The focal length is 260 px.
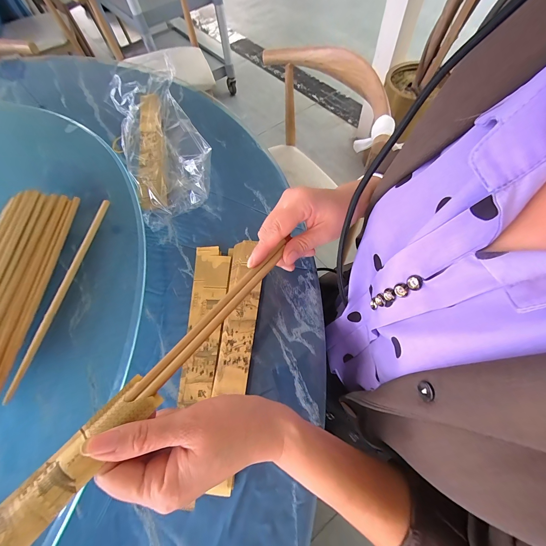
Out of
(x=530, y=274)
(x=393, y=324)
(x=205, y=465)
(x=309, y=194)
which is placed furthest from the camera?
(x=309, y=194)

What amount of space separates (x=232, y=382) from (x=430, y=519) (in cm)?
19.5

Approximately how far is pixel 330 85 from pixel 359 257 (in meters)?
2.068

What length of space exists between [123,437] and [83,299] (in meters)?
0.249

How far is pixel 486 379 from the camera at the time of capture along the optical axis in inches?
5.46

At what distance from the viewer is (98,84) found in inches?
22.48

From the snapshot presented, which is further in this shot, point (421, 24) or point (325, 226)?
point (421, 24)

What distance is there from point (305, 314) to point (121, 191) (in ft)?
1.111

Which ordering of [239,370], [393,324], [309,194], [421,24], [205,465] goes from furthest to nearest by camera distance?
[421,24], [239,370], [309,194], [393,324], [205,465]

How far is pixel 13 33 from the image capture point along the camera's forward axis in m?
1.550

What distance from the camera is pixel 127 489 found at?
155mm

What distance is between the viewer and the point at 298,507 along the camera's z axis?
0.239m

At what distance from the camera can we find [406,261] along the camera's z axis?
8.16 inches

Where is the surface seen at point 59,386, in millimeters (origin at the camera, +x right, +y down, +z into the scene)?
(-237, 126, 290)

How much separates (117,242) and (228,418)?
1.068ft

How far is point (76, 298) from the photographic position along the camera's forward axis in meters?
0.343

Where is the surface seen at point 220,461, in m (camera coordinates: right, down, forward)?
(-0.033, 0.120, 0.166)

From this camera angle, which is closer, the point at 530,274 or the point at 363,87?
the point at 530,274

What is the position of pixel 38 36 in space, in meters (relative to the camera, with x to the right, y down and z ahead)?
(-1.368, -1.381, 1.525)

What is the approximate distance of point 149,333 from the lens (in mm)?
322

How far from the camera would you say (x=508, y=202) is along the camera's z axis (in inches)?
5.42

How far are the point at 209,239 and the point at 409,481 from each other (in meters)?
0.348
